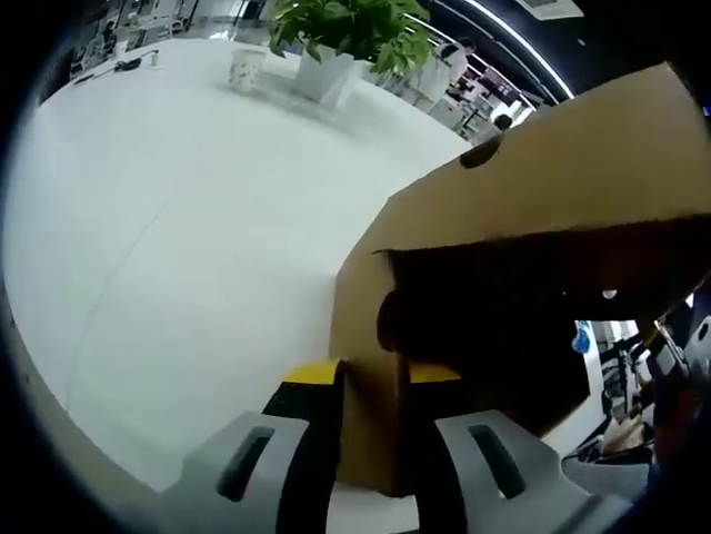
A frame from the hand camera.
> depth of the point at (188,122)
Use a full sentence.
In camera coordinates, the point at (188,122) has a depth of 0.221 m.
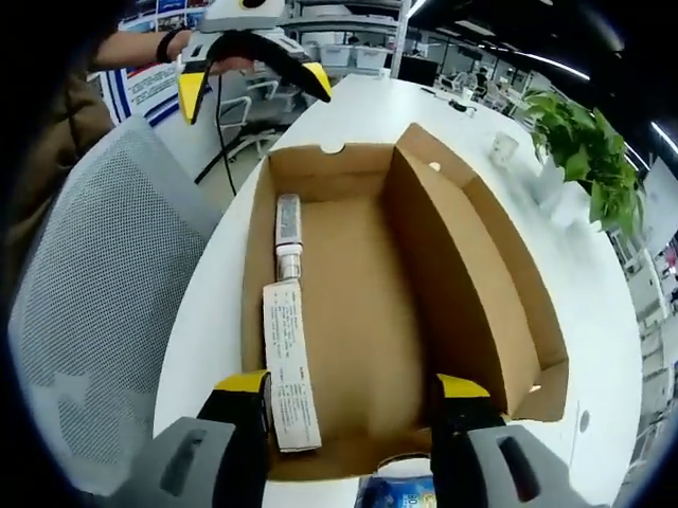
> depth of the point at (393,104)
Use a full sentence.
In camera coordinates, the point at (393,104) has a depth of 0.594 m.
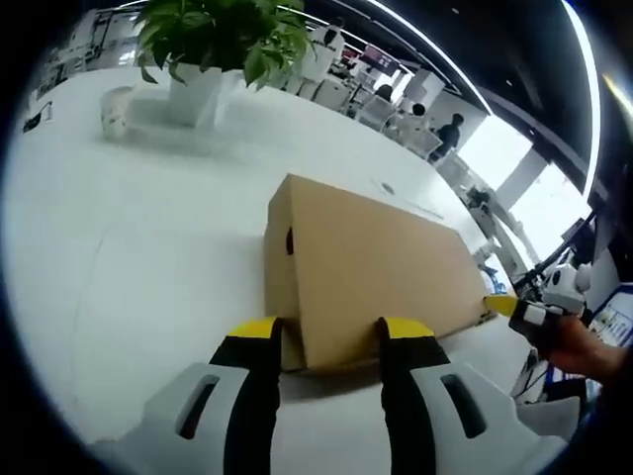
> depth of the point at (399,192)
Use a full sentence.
In camera coordinates, the point at (399,192) has a depth of 0.539 m.
